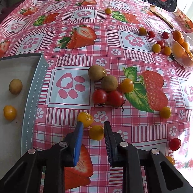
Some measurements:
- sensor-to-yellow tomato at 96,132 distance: 12.7 cm
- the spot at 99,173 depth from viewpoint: 11.7 cm
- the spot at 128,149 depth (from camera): 6.8 cm
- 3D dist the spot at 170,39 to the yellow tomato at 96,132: 26.2 cm
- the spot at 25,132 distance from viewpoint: 10.6 cm
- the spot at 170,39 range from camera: 17.7 cm
